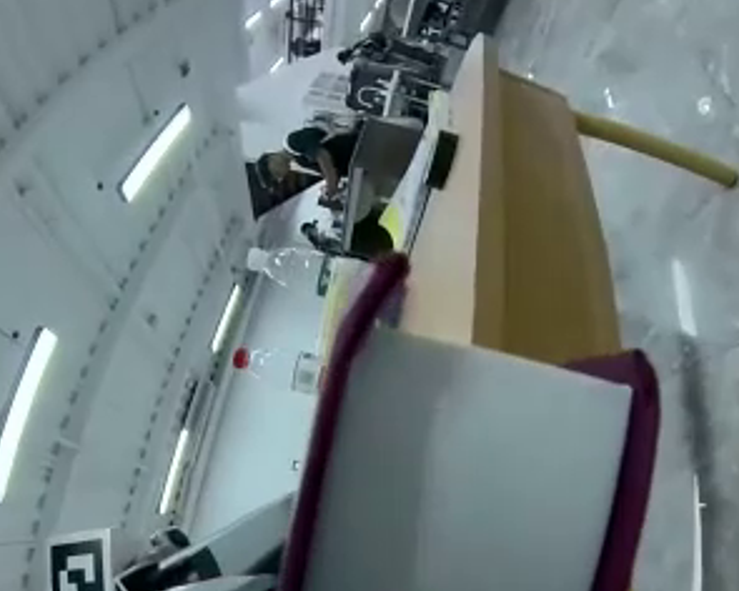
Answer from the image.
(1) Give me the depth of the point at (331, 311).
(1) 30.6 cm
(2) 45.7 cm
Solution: 2
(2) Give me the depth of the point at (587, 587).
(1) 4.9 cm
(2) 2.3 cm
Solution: 1
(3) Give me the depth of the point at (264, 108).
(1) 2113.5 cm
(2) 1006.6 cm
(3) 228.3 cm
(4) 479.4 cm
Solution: 4
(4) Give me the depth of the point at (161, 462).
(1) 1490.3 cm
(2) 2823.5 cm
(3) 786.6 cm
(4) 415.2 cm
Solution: 4
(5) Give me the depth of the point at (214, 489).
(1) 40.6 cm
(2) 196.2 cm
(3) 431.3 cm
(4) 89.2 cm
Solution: 3
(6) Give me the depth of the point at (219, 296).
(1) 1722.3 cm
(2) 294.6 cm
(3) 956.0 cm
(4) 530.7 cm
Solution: 4
